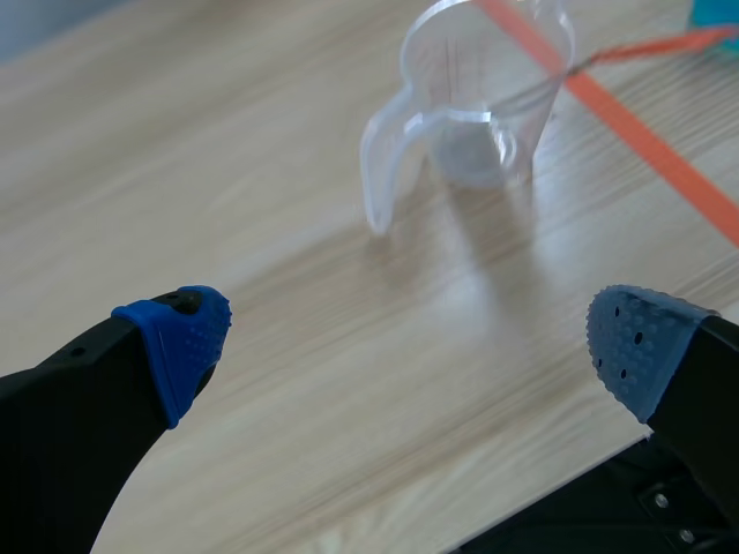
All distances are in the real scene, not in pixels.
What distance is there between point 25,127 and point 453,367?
45.6cm

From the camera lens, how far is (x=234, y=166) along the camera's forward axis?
0.361 m

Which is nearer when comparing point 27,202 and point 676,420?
point 676,420

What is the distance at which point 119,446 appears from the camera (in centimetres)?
7.9

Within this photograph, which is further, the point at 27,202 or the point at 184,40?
the point at 184,40

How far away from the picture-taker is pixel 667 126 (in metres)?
0.305

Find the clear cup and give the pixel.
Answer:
(485, 115)

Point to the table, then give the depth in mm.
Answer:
[209,173], 363 mm

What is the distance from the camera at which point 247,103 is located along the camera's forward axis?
1.270 feet

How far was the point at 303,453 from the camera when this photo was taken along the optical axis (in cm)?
26.3

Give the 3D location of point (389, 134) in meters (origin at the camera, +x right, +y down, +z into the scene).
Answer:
(0.009, -0.084, 0.250)

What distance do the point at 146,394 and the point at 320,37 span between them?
401mm

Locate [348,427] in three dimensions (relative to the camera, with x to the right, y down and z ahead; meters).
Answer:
(-0.014, 0.082, 0.264)

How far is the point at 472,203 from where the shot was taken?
308 millimetres

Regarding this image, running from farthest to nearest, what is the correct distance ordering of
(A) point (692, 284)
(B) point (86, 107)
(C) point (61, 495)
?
1. (B) point (86, 107)
2. (A) point (692, 284)
3. (C) point (61, 495)

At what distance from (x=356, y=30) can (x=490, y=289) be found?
27.1 centimetres

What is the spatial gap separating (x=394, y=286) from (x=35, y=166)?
353mm

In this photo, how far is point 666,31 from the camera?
337mm

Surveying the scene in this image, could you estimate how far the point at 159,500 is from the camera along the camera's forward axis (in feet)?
0.874
